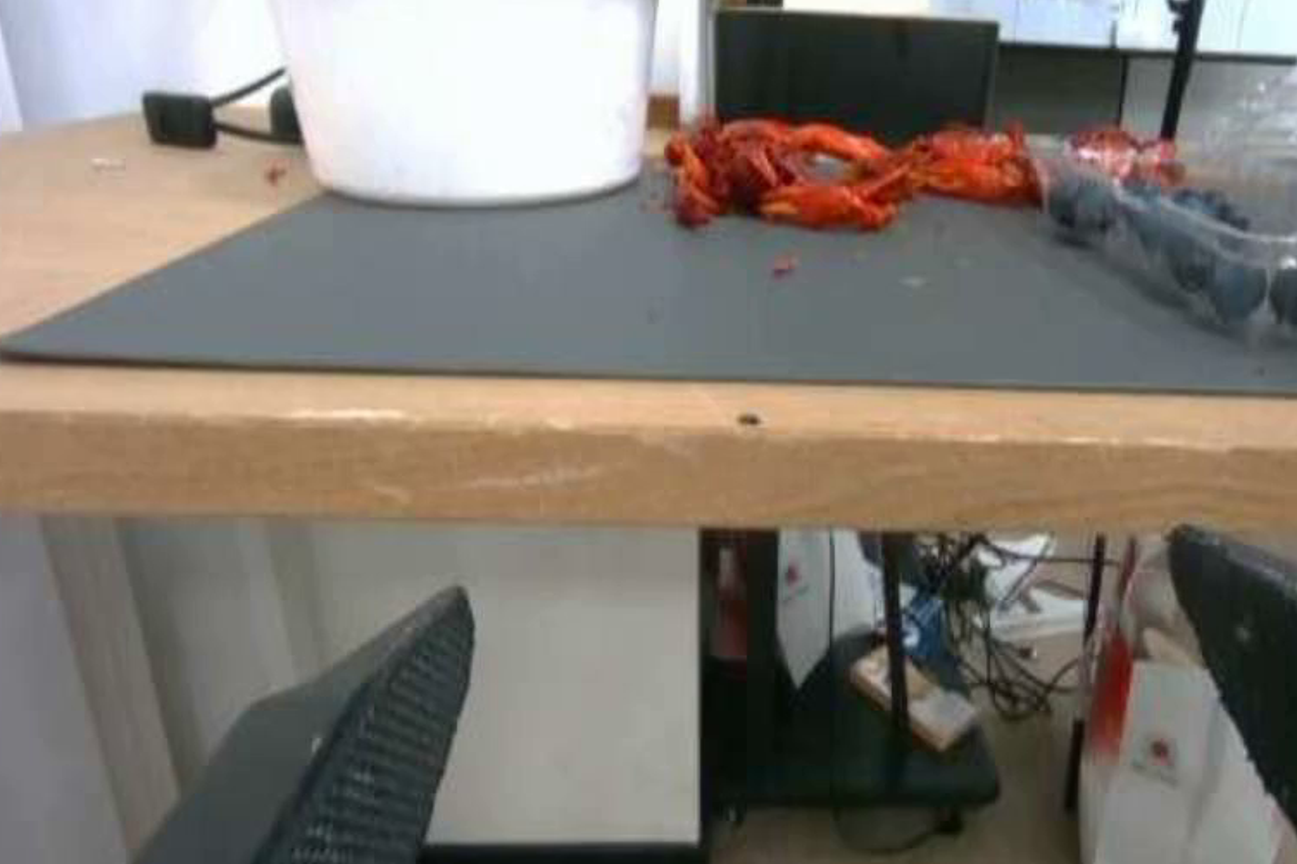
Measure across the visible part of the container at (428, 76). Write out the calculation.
Actual size ≈ 18.6 cm
Opposite edges: (286, 63), (646, 98)
Size in pixels = sqrt((646 - 286)^2 + (98 - 63)^2) = 362 px
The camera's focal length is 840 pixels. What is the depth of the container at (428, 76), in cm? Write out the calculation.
Distance from the camera = focal length * actual size / size in pixels = 840 * 18.6 / 362 = 43.2 cm
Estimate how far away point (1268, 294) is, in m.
0.291
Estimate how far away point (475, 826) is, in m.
1.114
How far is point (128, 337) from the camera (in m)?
0.259
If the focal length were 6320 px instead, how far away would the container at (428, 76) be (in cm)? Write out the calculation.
Distance from the camera = focal length * actual size / size in pixels = 6320 * 18.6 / 362 = 324.7 cm
